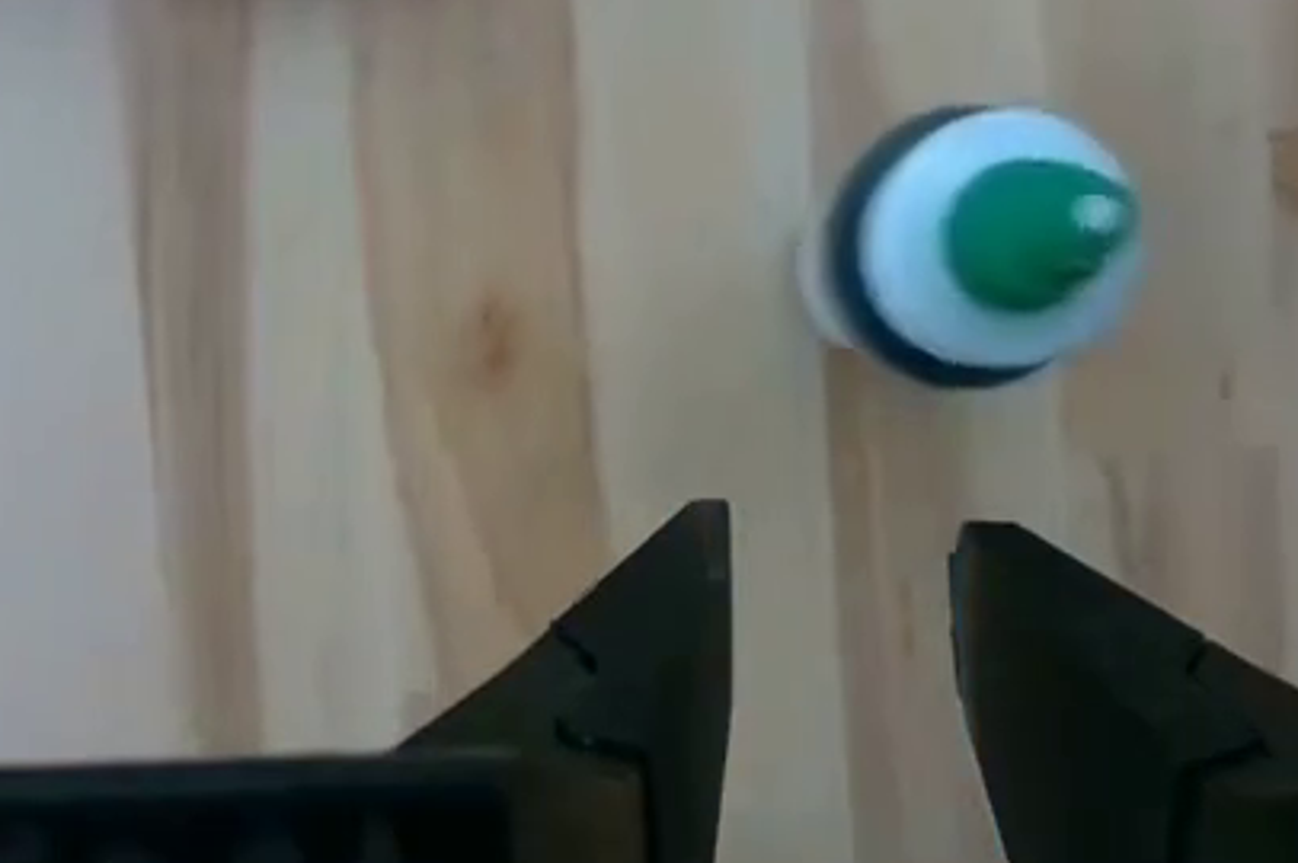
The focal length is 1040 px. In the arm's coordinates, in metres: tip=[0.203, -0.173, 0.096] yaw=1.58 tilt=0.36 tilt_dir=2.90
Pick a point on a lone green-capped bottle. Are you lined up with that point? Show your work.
Lone green-capped bottle: pixel (983, 250)
Going straight down, the gripper lands at: (770, 471)
Gap right in the picture ≈ 0.010 m
Gap up in the picture ≈ 0.031 m
Picture right, in the arm's axes = (cos(yaw), sin(yaw)) = (cos(1.58), sin(1.58)) = (-0.009, 1.000)
Picture up, in the arm's axes = (-sin(yaw), cos(yaw)) = (-1.000, -0.009)
Move = gap right × picture right + gap up × picture up = 0.010 × (-0.009, 1.000) + 0.031 × (-1.000, -0.009) = (-0.031, 0.010) m
Target = tip + move = (0.203, -0.173) + (-0.031, 0.010) = (0.172, -0.163) m
Length of the move = √((-0.031)² + 0.010²) = 0.033 m
Lined up (within 0.02 m)? 0.033 ≥ 0.02, so no
